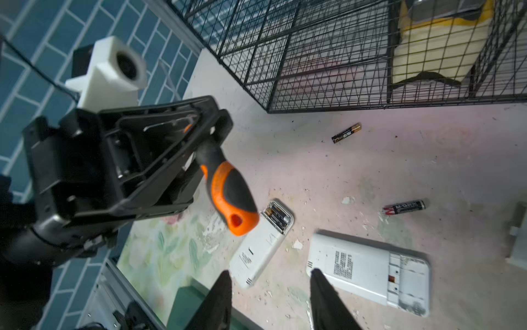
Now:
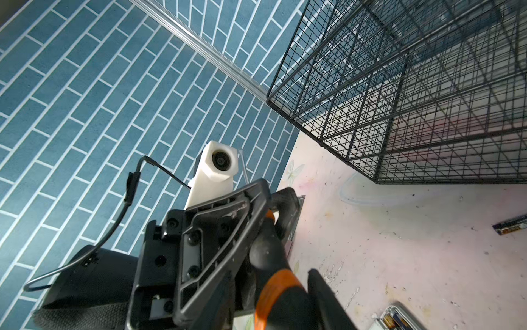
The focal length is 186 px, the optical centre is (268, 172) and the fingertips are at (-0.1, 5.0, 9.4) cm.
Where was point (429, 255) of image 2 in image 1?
[297, 163]
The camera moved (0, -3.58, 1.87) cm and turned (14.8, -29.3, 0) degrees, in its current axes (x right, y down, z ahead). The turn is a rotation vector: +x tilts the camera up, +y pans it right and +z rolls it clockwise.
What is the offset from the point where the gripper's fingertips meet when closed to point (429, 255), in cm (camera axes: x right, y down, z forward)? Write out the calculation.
Match in image 1: (297, 163)
Lens distortion: small, but non-square pixels can throw off triangulation
Depth by eye: about 23.6 cm
Right of the camera: about 20.6 cm
Down from the camera: about 9.8 cm
Offset = (right, down, depth) - fingertips = (20.6, 9.8, 23.6) - (-0.1, 5.0, 9.4) = (20.7, 4.8, 14.2) cm
Between the fingers? no
